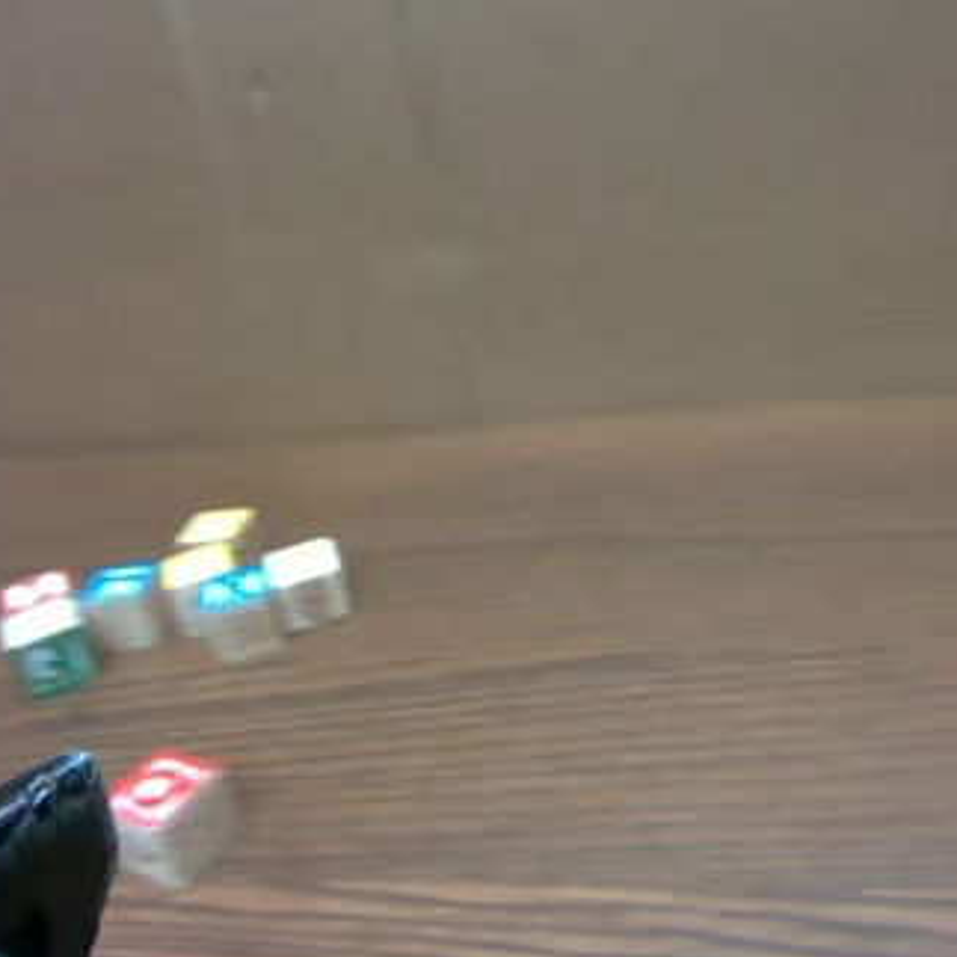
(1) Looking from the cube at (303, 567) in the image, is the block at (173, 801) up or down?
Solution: Down
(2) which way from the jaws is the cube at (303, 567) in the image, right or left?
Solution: Left
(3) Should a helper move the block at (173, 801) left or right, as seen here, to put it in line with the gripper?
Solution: Right
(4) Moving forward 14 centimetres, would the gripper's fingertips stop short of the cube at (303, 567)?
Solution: Yes
